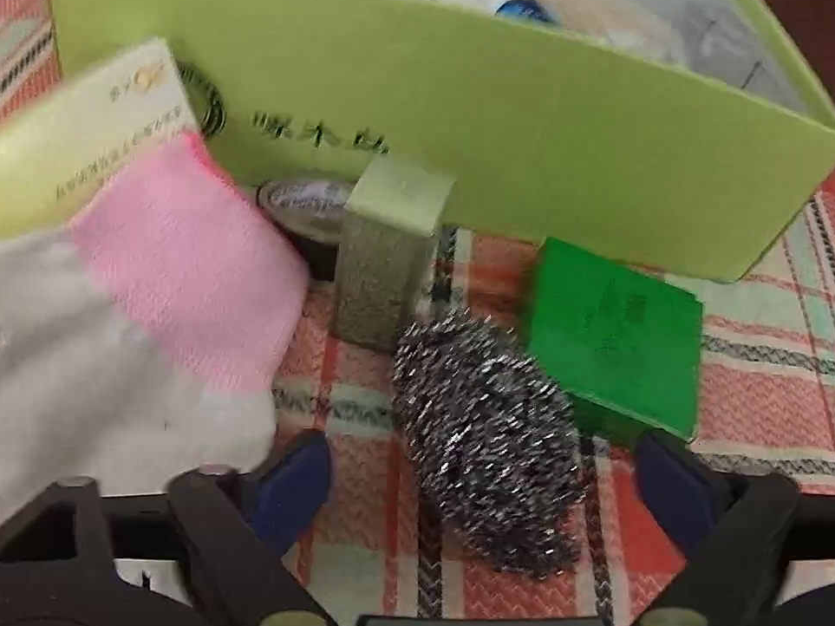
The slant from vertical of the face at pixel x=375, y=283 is 0°.
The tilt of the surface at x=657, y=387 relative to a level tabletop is 1°.
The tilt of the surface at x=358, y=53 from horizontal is 89°.
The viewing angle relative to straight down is 36°.
